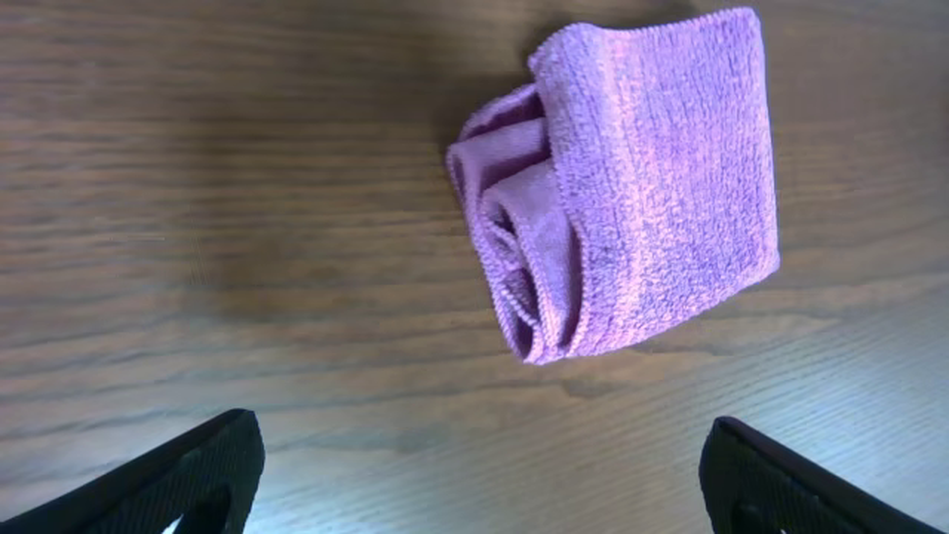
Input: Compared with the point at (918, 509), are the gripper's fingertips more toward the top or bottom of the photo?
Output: top
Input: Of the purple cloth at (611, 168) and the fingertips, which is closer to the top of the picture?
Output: the purple cloth at (611, 168)
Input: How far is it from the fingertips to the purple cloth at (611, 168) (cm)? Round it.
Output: 13cm
